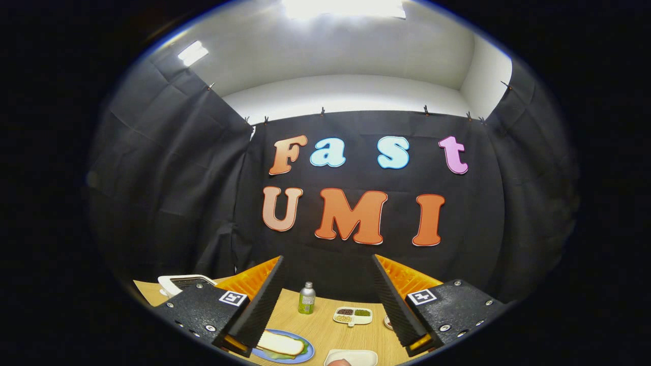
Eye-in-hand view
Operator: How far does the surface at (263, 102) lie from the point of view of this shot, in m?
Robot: 2.26
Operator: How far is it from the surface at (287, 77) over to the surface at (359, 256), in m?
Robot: 3.32
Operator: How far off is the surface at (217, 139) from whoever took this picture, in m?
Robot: 1.11
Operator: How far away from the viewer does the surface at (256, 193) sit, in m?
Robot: 1.22
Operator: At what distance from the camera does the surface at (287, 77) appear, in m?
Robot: 2.32
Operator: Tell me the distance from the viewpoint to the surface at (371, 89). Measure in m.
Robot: 1.77
